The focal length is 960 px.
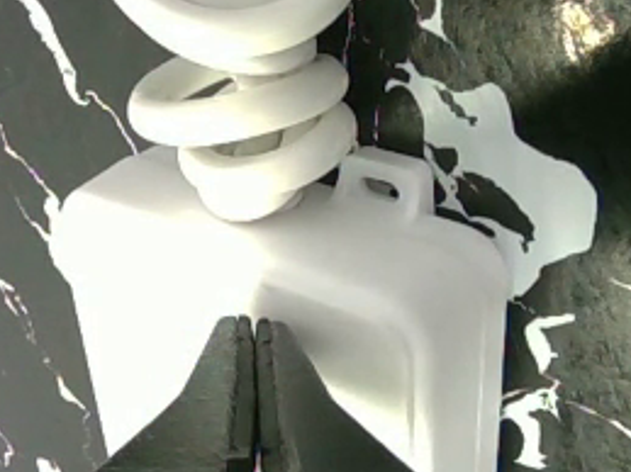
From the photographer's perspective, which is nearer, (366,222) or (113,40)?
(366,222)

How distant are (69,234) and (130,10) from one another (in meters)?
0.054

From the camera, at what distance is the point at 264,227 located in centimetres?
15.1

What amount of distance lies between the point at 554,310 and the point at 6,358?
0.184 metres

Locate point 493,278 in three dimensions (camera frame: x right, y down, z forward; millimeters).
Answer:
(28, 7, 151)

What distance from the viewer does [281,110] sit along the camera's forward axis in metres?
0.135

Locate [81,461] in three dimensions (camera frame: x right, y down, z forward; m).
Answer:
(-0.070, 0.067, 0.282)

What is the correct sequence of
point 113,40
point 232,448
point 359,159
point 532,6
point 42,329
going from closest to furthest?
point 232,448 → point 532,6 → point 359,159 → point 113,40 → point 42,329

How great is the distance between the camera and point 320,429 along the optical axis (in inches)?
3.88

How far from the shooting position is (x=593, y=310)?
0.495 feet

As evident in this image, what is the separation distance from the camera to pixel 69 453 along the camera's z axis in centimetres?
28.5

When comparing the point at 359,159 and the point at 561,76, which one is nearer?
the point at 561,76

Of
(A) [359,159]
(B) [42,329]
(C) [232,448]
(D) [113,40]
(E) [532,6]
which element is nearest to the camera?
(C) [232,448]

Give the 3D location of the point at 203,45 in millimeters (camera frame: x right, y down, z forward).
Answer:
(-15, -26, 128)

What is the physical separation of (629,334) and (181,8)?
83 mm

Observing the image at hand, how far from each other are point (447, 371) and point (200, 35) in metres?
0.059

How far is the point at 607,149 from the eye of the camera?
0.137 metres

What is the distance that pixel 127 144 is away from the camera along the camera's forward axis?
0.660 ft

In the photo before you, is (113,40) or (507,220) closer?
(507,220)

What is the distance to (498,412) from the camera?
0.166 m

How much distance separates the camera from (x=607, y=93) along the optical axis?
0.133 metres

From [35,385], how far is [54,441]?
0.021m
